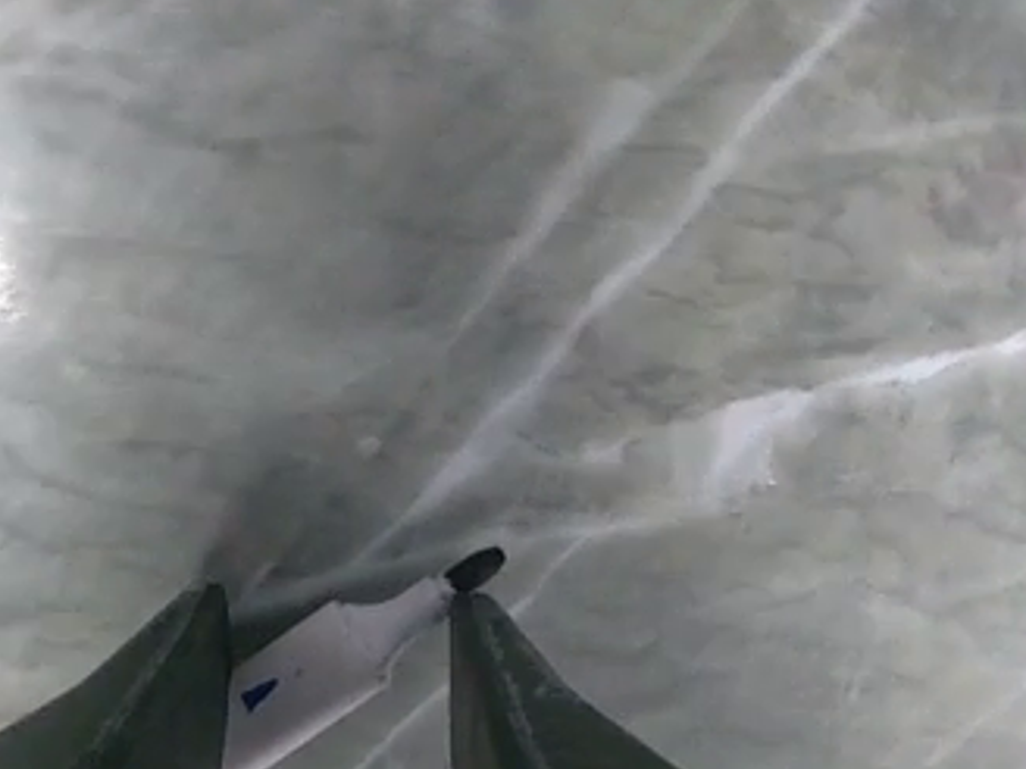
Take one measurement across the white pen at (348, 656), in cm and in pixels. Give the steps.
True size ≈ 1.3 cm
Opposite edges: (315, 610), (373, 692)
Size in the image = √((373 - 315)² + (692 - 610)²) = 100 px
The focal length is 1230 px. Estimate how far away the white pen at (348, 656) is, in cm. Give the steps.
Depth = focal length × true size / size in the image = 1230 × 1.3 / 100 = 16.0 cm
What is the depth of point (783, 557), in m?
0.161
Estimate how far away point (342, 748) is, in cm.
16.3
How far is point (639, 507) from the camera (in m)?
0.155
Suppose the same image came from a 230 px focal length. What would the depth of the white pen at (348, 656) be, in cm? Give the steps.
Depth = focal length × true size / size in the image = 230 × 1.3 / 100 = 3.0 cm
